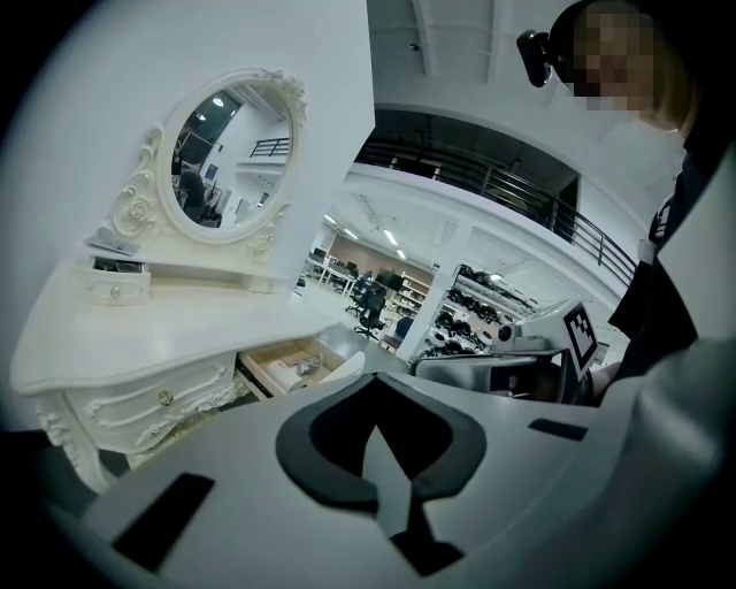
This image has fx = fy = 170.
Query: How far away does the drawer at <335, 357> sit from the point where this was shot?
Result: 0.661 m
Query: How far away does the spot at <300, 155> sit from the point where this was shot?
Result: 0.647 m
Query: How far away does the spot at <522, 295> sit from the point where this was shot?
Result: 2.345 m
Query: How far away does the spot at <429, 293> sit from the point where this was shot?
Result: 2.614 m
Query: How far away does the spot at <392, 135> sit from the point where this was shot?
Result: 3.669 m
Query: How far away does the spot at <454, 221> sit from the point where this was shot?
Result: 2.774 m
